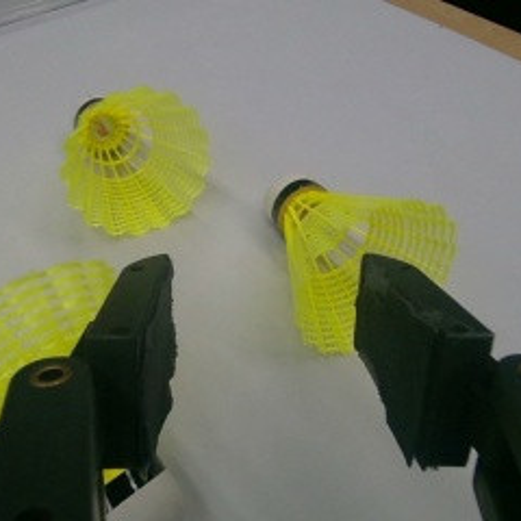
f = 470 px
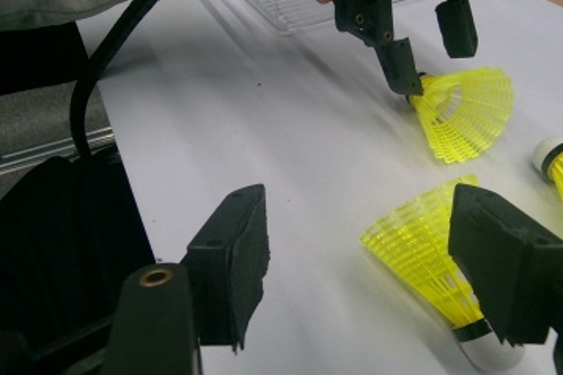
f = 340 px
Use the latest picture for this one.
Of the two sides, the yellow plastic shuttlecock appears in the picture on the right.
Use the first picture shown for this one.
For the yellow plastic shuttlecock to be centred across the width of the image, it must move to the right.
